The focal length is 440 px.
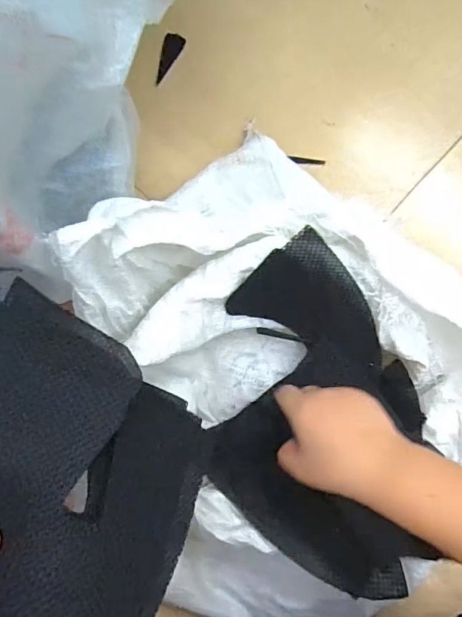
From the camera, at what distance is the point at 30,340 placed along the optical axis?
0.286 meters

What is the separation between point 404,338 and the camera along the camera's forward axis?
0.412 meters

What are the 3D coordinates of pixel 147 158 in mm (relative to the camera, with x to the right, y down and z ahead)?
(-107, -192, 563)

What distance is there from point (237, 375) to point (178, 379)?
0.238 feet

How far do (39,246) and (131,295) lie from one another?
8.7 centimetres

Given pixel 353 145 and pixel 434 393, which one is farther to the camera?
pixel 353 145

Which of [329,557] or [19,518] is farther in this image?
[329,557]

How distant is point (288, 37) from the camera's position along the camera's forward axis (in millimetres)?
554

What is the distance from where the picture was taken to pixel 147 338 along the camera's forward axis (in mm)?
369

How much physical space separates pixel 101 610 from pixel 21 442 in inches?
4.18

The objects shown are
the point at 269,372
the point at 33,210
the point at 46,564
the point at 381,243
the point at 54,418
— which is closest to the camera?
the point at 46,564

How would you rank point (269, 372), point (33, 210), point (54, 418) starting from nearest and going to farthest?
point (54, 418) < point (33, 210) < point (269, 372)

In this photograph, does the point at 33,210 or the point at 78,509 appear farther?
the point at 33,210

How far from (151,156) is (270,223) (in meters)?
0.233

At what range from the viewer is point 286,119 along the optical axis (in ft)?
1.827

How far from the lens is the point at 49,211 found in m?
0.338

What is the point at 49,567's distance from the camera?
0.245 metres

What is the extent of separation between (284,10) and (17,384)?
1.771 ft

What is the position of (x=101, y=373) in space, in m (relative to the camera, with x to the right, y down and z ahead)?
(-0.087, 0.044, 0.293)

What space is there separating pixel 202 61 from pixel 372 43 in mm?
214

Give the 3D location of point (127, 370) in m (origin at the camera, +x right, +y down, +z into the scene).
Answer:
(-0.071, 0.043, 0.299)

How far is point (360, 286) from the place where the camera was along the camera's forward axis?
40.0cm

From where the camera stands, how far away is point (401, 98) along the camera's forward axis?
1.774ft
